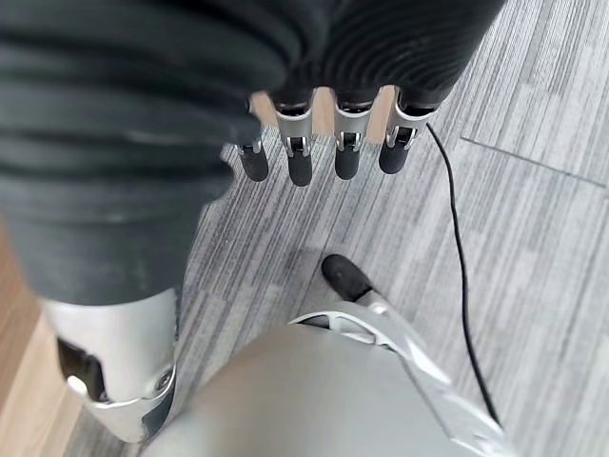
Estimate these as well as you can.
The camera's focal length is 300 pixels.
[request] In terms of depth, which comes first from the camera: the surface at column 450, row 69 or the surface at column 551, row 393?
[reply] the surface at column 450, row 69
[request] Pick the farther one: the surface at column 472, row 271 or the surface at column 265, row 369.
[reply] the surface at column 472, row 271
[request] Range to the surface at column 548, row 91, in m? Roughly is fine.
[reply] about 0.63 m
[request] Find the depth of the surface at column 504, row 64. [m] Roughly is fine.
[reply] about 0.64 m
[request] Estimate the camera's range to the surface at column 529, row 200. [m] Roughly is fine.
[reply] about 0.62 m
